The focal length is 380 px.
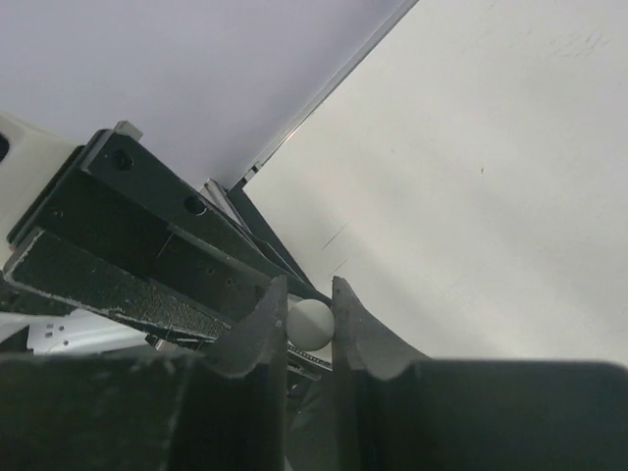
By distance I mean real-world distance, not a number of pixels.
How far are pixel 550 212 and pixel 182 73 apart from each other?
53.4 cm

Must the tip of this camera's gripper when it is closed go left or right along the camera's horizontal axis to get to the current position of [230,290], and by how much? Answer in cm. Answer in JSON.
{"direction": "left", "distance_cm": 4.1}

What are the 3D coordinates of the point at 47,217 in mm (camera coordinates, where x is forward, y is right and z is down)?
(143, -101, -9)

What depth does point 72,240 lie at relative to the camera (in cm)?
14.2

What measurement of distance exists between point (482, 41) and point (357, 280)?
383mm

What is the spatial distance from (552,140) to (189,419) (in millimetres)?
532

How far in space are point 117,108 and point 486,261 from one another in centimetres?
54.7

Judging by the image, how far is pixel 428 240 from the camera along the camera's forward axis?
0.49 meters

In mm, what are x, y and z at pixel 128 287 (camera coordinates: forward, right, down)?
(148, -73, 19)

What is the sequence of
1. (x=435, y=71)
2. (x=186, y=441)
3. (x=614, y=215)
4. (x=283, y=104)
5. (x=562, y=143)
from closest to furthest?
(x=186, y=441) → (x=614, y=215) → (x=562, y=143) → (x=435, y=71) → (x=283, y=104)

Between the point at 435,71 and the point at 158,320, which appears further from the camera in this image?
the point at 435,71

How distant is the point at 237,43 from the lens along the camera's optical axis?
23.03 inches

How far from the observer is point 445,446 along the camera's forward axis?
0.03m

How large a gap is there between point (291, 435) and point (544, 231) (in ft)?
1.31

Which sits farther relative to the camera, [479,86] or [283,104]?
[283,104]

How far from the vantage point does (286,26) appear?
60.8cm

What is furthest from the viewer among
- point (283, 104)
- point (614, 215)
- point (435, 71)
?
point (283, 104)

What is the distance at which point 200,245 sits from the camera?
168 millimetres

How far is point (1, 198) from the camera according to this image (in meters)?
0.14

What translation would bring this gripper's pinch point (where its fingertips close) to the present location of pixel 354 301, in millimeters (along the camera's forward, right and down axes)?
(-34, 13, 1)

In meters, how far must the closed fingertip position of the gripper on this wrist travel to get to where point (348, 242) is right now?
0.40

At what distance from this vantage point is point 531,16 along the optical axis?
0.52m

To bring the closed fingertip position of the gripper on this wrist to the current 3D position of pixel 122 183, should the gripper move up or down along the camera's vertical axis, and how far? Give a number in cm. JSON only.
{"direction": "up", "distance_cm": 4.0}

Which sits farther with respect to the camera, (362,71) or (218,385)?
(362,71)

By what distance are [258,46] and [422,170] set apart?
0.33 metres

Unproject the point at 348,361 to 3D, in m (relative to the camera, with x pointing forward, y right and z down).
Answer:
(0.074, 0.006, 0.023)

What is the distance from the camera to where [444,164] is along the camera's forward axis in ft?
1.69
